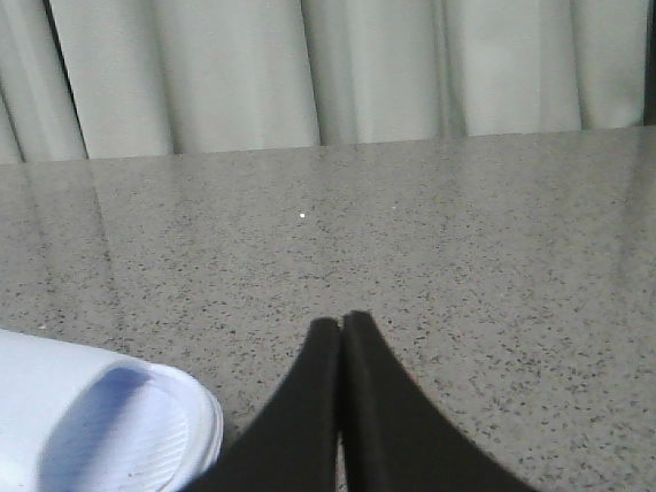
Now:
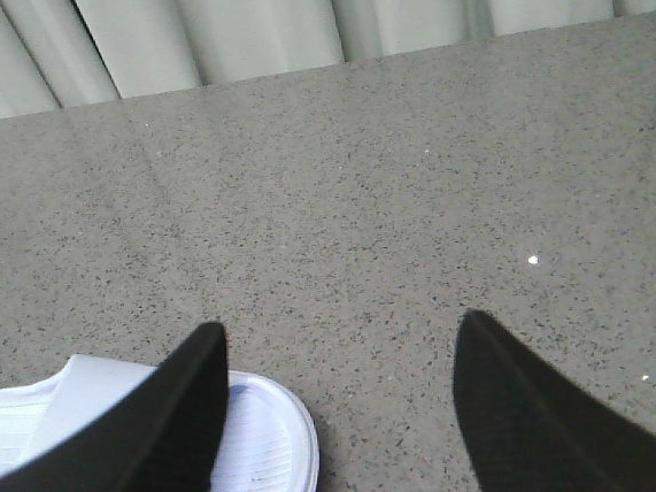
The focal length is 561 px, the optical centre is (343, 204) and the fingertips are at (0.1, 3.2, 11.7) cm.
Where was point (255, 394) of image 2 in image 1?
[158, 386]
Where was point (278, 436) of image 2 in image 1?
[175, 433]
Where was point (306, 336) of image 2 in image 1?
[234, 350]
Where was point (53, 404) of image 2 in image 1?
out of view
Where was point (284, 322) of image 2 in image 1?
[211, 336]
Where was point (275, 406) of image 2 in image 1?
[179, 397]
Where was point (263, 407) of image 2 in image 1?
[165, 399]
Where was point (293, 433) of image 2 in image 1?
[192, 426]
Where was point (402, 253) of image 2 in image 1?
[358, 283]
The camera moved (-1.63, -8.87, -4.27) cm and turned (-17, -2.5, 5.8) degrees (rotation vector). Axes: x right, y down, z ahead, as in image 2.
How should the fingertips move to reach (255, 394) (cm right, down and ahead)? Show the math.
Same point in image 1: (158, 386)
Lens distortion: small
Without the rotation = (158, 386) rotated by (17, 2.5, -5.8) degrees = (204, 228)
Disparity in y = 228 − 394 = -166 px
Pixels from centre = 228 − 204 = 24 px
Depth = (focal length × move down − pixels from centre × move ahead) / disparity = (561 × (-8.87) − 24 × (-4.27)) / (-166) = (-4976.07 − (-102.48)) / (-166) = -4873.59 / (-166) = 29.4 cm
Right of the camera = (x − centre x) × depth / focal length = (255 − 343) × 29.4 / 561 = -4.6 cm
Down from the camera = (y − centre y) × depth / focal length = (394 − 204) × 29.4 / 561 = 10.0 cm
From the fingertips = (right, down, depth) − fingertips = (-4.6, 10.0, 29.4) − (0.1, 3.2, 11.7) = (-4.7, 6.8, 17.7) cm
Between the fingers? no
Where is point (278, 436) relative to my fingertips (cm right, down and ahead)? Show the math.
Same point in image 1: (175, 433)
Lens distortion: small
Without the rotation = (175, 433) rotated by (17, 2.5, -5.8) degrees = (227, 267)
Disparity in y = 267 − 436 = -169 px
Pixels from centre = 267 − 204 = 63 px
Depth = (focal length × move down − pixels from centre × move ahead) / disparity = (561 × (-8.87) − 63 × (-4.27)) / (-169) = (-4976.07 − (-269.01)) / (-169) = -4707.06 / (-169) = 27.9 cm
Right of the camera = (x − centre x) × depth / focal length = (278 − 343) × 27.9 / 561 = -3.2 cm
Down from the camera = (y − centre y) × depth / focal length = (436 − 204) × 27.9 / 561 = 11.5 cm
From the fingertips = (right, down, depth) − fingertips = (-3.2, 11.5, 27.9) − (0.1, 3.2, 11.7) = (-3.3, 8.3, 16.2) cm
Between the fingers? no
